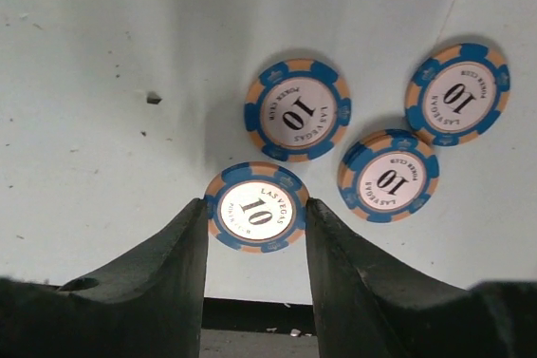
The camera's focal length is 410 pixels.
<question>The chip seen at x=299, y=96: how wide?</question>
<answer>Roughly 1.5 in</answer>
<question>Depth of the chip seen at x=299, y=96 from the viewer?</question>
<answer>Roughly 5.8 in</answer>
